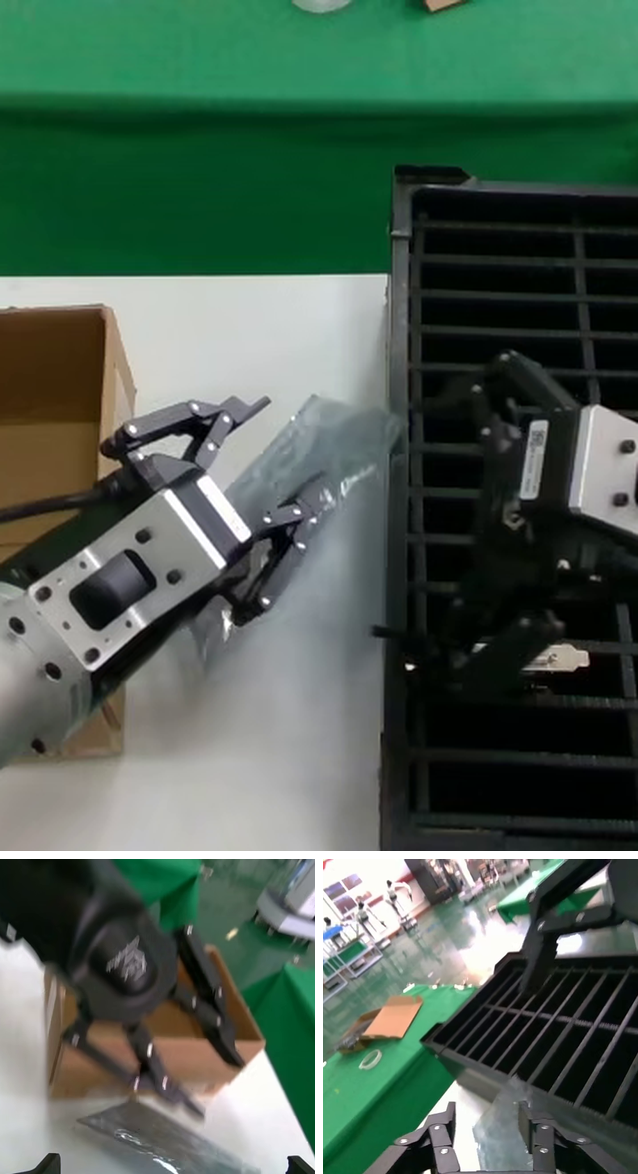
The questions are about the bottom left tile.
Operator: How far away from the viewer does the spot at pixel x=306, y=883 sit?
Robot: 2875 millimetres
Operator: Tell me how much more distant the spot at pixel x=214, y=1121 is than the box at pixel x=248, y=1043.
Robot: 78 millimetres
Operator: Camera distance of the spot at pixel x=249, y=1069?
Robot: 681 millimetres
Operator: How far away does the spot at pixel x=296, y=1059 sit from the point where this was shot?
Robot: 1017 millimetres
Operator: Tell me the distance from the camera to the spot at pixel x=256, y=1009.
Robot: 1226 millimetres
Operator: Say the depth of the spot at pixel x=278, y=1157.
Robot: 553 millimetres
